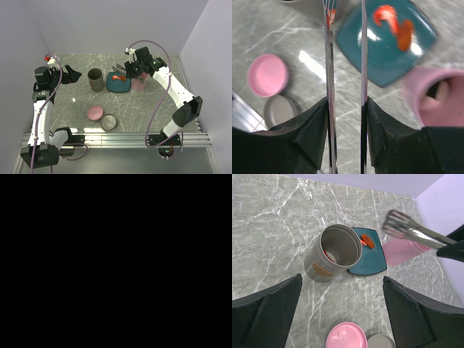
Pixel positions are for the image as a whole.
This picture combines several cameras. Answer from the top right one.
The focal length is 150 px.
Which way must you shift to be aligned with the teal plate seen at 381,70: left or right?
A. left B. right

B

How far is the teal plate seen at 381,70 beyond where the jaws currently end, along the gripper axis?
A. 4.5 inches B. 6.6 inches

B

